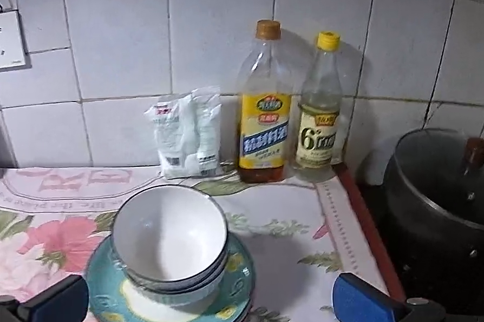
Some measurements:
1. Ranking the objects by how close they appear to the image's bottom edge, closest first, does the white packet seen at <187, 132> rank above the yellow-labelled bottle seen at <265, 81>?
Yes.
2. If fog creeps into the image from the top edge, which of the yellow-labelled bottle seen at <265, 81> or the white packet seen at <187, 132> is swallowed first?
The yellow-labelled bottle.
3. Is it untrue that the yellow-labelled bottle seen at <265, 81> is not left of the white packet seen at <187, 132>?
No.
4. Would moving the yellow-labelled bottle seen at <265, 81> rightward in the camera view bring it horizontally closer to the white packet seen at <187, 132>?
No.
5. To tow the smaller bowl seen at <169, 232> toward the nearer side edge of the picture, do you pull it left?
Yes.
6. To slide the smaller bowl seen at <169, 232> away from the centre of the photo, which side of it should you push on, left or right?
Right.
